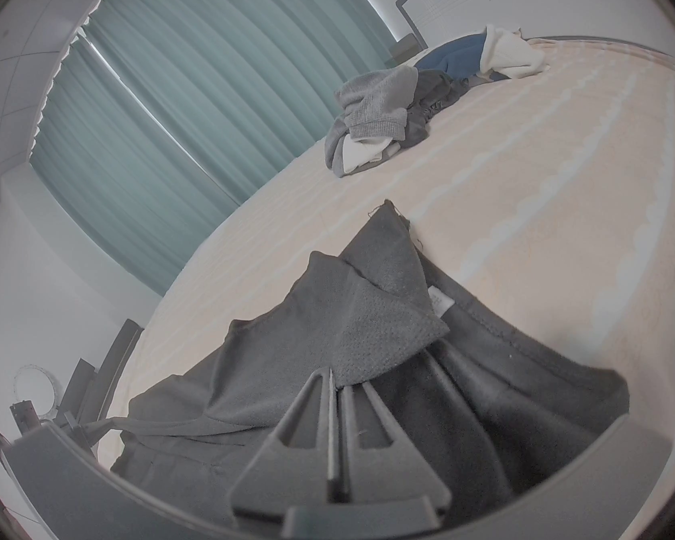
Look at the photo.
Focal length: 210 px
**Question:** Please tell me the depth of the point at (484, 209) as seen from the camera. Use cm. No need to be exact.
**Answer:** 13 centimeters

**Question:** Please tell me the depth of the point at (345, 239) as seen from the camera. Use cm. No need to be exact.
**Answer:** 22 centimeters

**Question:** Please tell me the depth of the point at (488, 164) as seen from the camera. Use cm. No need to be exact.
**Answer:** 15 centimeters

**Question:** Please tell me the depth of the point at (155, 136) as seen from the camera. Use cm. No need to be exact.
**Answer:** 106 centimeters

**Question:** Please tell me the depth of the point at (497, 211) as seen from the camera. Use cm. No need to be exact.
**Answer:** 12 centimeters

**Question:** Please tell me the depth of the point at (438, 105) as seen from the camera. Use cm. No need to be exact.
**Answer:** 31 centimeters

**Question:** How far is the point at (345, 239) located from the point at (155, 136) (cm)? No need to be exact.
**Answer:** 189 centimeters

